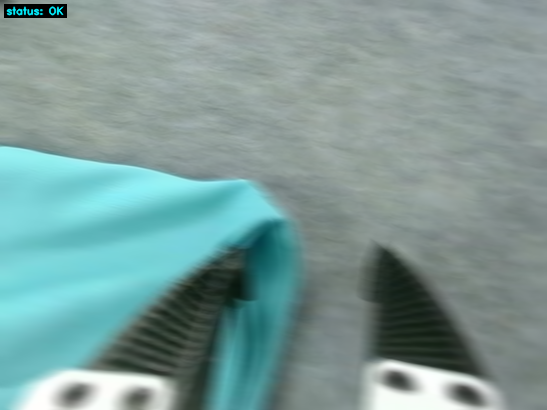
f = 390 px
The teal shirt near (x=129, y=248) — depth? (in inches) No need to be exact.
6 in
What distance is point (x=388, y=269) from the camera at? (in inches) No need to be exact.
5 in
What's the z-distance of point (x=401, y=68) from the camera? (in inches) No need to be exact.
8 in
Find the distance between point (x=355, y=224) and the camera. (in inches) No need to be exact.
7 in
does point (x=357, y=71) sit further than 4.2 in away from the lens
Yes
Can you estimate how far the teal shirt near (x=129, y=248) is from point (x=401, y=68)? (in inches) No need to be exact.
6 in
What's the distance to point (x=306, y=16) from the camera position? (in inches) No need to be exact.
8 in
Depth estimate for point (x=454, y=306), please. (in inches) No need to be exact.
7 in
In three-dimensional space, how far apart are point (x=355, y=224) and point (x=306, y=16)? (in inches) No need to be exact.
4 in
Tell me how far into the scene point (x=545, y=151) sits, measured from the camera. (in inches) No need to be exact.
7 in
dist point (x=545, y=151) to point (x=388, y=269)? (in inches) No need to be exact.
5 in
